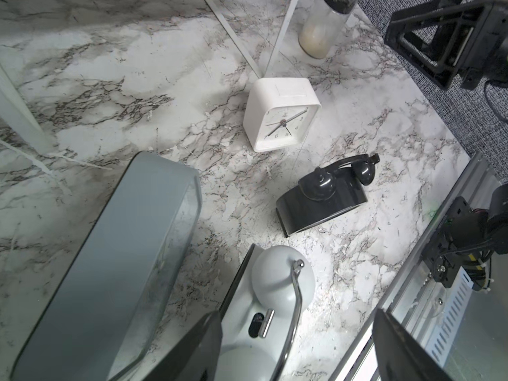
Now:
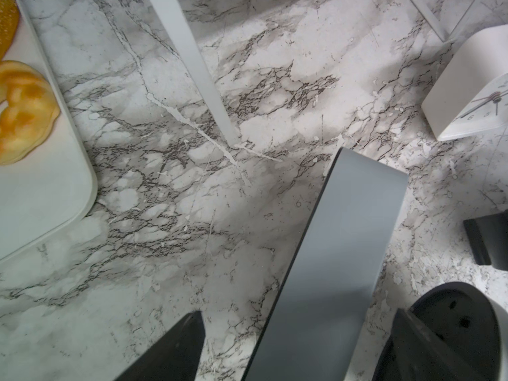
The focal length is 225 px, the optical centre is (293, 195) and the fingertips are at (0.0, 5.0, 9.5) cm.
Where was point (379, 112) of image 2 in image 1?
[211, 129]
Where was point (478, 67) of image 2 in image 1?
[260, 102]
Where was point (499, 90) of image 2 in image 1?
[284, 118]
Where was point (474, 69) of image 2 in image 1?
[259, 103]
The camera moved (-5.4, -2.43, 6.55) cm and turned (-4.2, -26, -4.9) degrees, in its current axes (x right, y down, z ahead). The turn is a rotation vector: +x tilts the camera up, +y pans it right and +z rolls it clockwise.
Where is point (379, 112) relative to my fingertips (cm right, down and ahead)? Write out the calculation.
In image 1: (211, 129)
Lens distortion: small
Without the rotation = (211, 129) rotated by (4.2, 26, 4.9) degrees = (322, 112)
Disparity in x = 322 - 379 = -57 px
Pixels from centre = 322 - 293 = 29 px
Depth = (focal length × move right - pixels from centre × move ahead) / disparity = (225 × (-5.4) - 29 × 6.55) / (-57) = (-1215 - 189.95) / (-57) = -1404.95 / (-57) = 24.6 cm
Right of the camera ≈ 9.4 cm
Down from the camera ≈ -8.5 cm
From the fingertips = (right, down, depth) - fingertips = (9.4, -8.5, 24.6) - (0.0, 5.0, 9.5) = (9.4, -13.5, 15.1) cm
Is that point where the fingertips would close? no
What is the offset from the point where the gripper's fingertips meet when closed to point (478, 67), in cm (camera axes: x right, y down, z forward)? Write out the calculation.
In image 1: (260, 102)
Lens distortion: small
Without the rotation = (260, 102) rotated by (4.2, 26, 4.9) degrees = (375, 79)
Disparity in x = 375 - 478 = -103 px
Pixels from centre = 375 - 293 = 82 px
Depth = (focal length × move right - pixels from centre × move ahead) / disparity = (225 × (-5.4) - 82 × 6.55) / (-103) = (-1215 - 537.1) / (-103) = -1752.1 / (-103) = 17.0 cm
Right of the camera ≈ 13.9 cm
Down from the camera ≈ -9.1 cm
From the fingertips = (right, down, depth) - fingertips = (13.9, -9.1, 17.0) - (0.0, 5.0, 9.5) = (13.9, -14.1, 7.5) cm
Is that point where the fingertips would close? no
